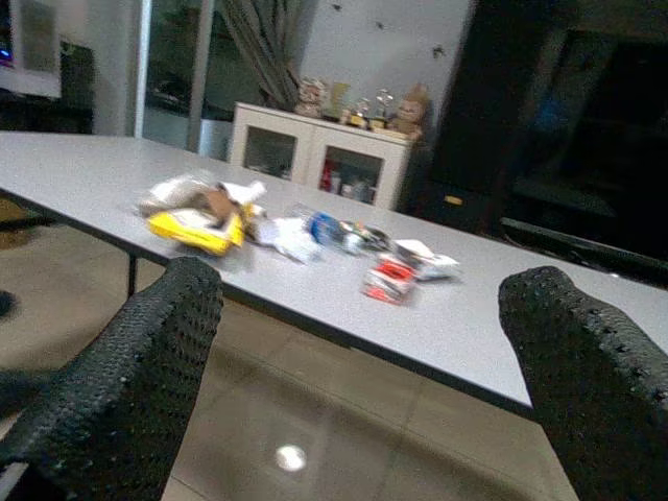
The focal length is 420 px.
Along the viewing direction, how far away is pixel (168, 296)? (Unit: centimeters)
7.6 cm
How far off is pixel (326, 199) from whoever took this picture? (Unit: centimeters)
110.3 cm
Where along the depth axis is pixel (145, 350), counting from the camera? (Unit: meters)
0.064 m
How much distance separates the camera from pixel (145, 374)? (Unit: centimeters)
6.4 cm
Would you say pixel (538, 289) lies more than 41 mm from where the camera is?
yes
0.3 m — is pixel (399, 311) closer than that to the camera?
no
